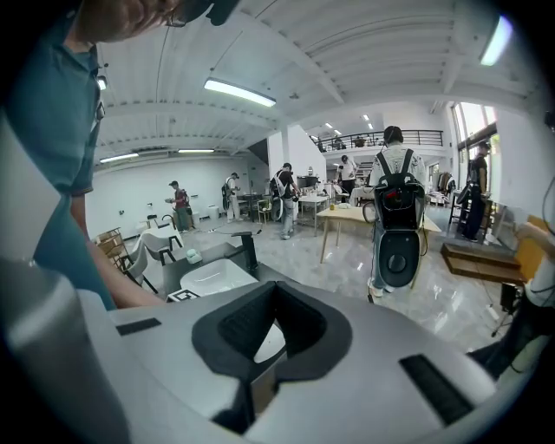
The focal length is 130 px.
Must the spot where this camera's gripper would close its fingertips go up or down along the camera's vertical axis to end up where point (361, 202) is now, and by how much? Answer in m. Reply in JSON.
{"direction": "up", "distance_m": 0.473}

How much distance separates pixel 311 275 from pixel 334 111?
3054 millimetres

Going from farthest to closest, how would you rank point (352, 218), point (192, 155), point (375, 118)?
point (375, 118)
point (192, 155)
point (352, 218)

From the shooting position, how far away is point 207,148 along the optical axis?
3.815 meters

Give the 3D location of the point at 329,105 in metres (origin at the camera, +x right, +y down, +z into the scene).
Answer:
(1.028, -2.272, 2.000)

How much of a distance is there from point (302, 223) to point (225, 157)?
13.541ft

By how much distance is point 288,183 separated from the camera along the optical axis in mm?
2447

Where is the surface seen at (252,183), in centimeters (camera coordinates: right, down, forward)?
(-112.6, -162.7, 565.1)

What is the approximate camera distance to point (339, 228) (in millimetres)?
2104

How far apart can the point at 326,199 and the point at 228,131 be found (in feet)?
10.963

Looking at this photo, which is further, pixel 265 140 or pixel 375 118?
pixel 375 118

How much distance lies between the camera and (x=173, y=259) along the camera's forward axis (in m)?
1.198

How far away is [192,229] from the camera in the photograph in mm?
3857

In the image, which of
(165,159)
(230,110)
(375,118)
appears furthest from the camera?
(375,118)

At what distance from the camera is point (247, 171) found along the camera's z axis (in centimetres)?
555.1

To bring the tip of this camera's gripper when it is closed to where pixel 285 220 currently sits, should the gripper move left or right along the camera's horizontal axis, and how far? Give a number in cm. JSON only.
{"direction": "right", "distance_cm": 16.4}

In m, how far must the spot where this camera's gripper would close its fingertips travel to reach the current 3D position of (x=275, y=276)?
0.506

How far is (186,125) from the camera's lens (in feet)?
7.690

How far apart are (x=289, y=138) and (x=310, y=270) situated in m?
2.996

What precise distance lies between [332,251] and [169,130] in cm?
452.2

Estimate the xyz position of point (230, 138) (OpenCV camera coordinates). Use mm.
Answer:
(-1598, -2730, 3820)

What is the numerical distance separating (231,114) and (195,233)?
3.274 meters

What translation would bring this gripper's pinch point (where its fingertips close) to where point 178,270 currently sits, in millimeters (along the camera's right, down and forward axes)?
(-563, 239, 507)

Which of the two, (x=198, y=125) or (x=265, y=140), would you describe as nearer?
(x=198, y=125)

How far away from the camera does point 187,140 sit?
303.9 centimetres

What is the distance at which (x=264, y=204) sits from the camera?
12.944ft

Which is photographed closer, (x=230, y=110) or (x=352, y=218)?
(x=352, y=218)
